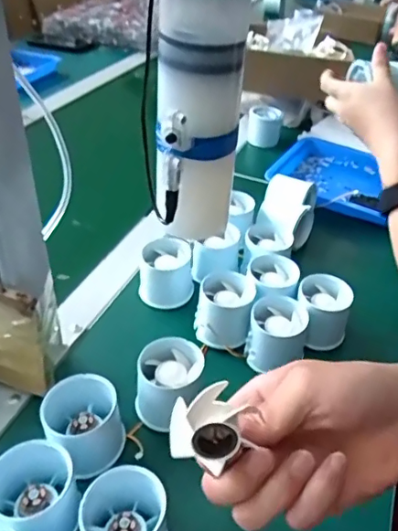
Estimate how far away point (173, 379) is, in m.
0.395
